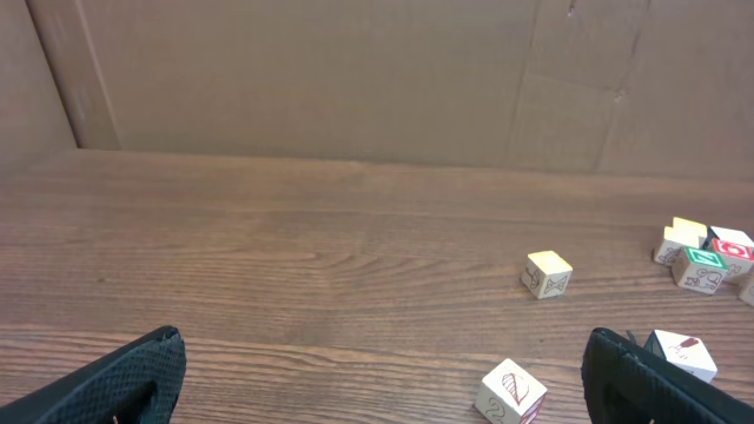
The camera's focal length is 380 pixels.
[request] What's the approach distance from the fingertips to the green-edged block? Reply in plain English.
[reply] In the pointing direction, the distance still to close between the jaws and the green-edged block is 23.6 cm.
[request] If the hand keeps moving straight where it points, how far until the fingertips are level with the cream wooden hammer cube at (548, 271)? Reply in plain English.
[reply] To be level with the cream wooden hammer cube at (548, 271), the gripper must still advance 21.3 cm.
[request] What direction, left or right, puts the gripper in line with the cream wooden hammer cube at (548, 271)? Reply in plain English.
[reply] With respect to the fingers, the cream wooden hammer cube at (548, 271) is located on the right.
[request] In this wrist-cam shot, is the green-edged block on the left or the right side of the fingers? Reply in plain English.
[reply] Compared with the jaws, the green-edged block is off to the right.
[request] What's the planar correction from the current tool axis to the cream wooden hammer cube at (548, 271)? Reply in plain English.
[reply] The alignment correction needed for the cream wooden hammer cube at (548, 271) in the end effector's frame is 15.2 cm to the right and 12.5 cm down.
